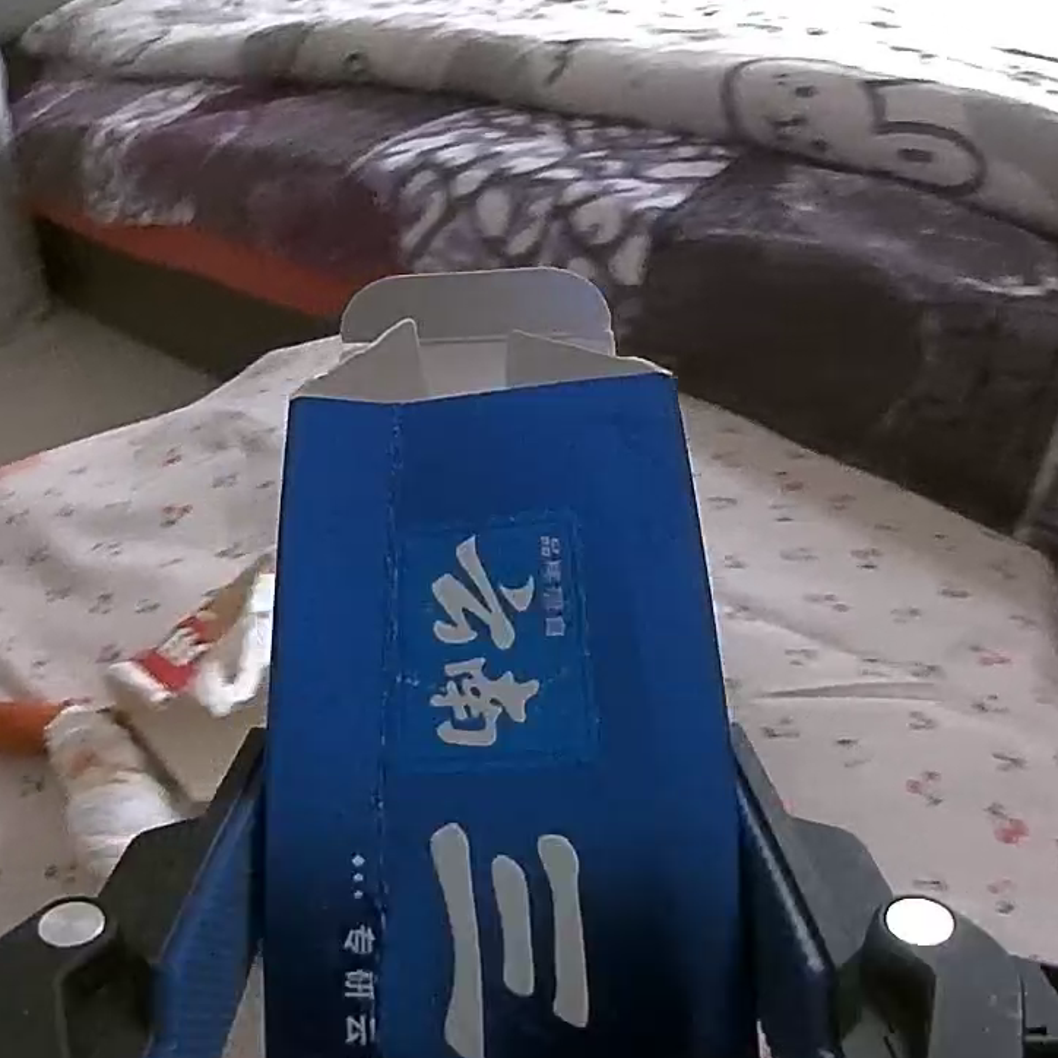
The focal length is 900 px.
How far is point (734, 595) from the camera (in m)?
0.377
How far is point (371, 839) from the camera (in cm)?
9.7
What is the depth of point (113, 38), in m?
1.236
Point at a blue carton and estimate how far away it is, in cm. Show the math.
Pixel: (501, 810)
Edge pixels: (270, 743), (725, 716)
Span in the image = sqrt((725 - 270)^2 + (743 - 716)^2) = 456 px
Physical span: about 5.3 cm
Distance from the camera = focal length * physical span / span in the image = 900 * 5.3 / 456 = 10.5 cm
